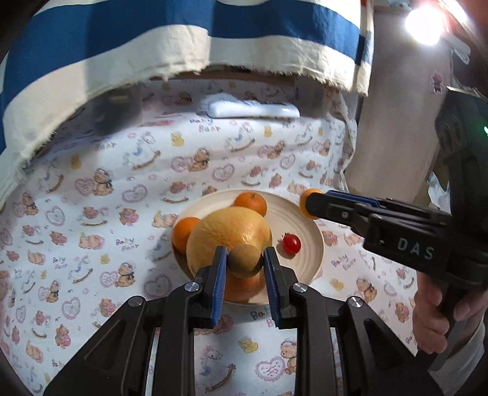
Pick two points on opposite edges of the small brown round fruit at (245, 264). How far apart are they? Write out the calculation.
True size ≈ 2.4 cm
Opposite edges: (245, 243), (245, 278)
Apparent size = 278 - 243 = 35 px
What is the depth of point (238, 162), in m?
0.279
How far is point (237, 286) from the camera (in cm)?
13.7
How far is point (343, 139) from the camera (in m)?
0.381
